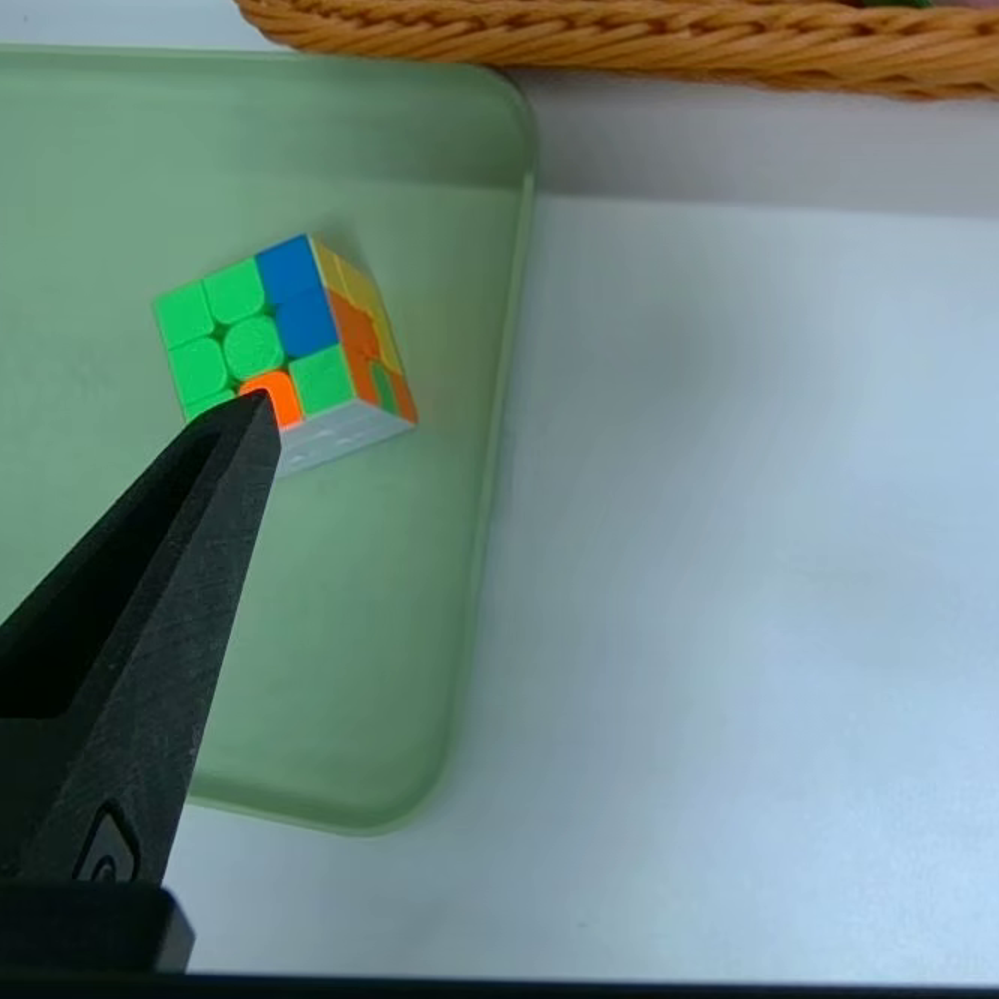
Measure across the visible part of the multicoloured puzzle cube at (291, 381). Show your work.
Actual size ~ 7.1 cm
Edge pixels: (247, 260), (322, 462)
Apparent size = sqrt((322 - 247)**2 + (462 - 260)**2) = 215 px
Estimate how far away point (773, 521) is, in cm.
31.8
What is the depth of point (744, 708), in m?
0.31
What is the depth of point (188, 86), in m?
0.37
